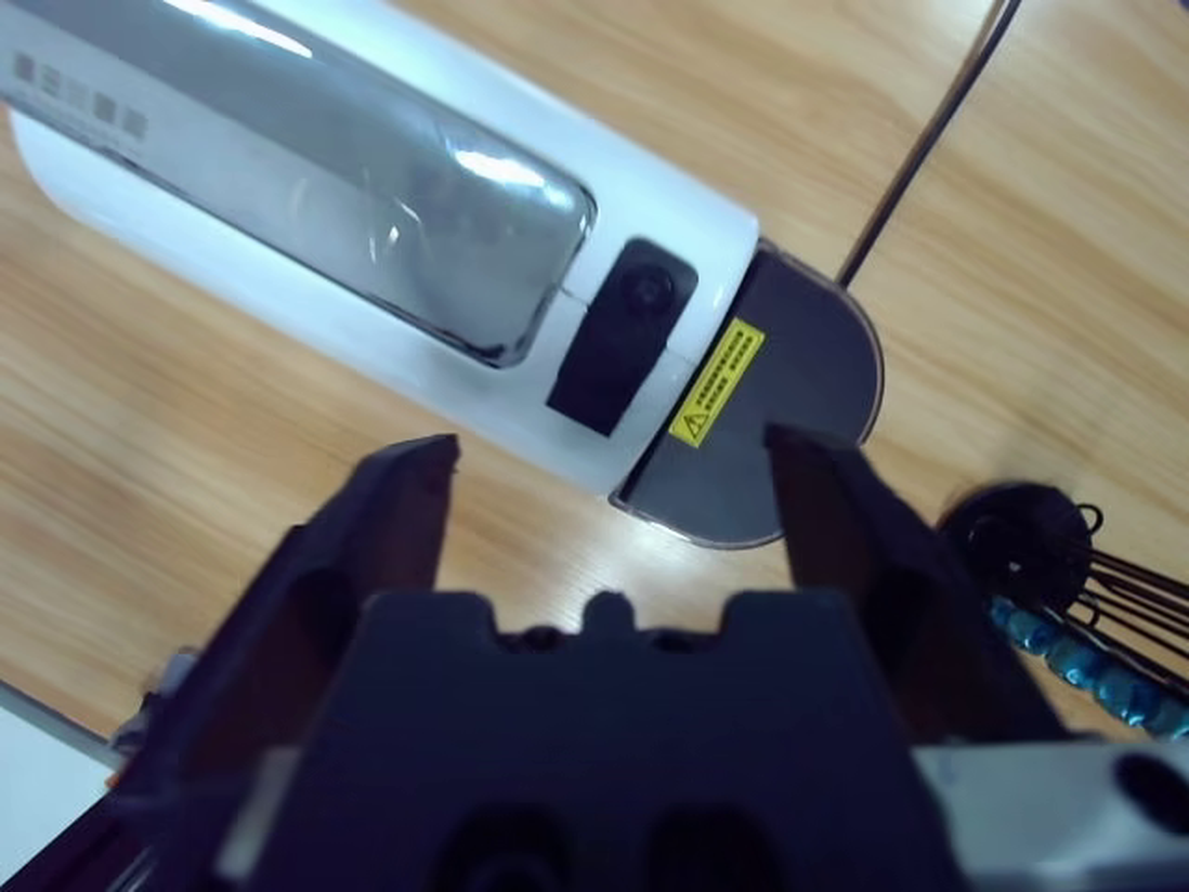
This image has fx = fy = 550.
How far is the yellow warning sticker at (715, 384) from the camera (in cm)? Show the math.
Actual span ≈ 4.5 cm
Edges: (683, 439), (750, 326)
Span in pixels = sqrt((750 - 683)^2 + (439 - 326)^2) = 131 px
Distance from the camera = focal length * actual span / span in pixels = 550 * 4.5 / 131 = 18.9 cm
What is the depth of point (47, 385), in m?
0.358
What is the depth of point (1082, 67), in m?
0.323
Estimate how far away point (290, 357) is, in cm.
35.6
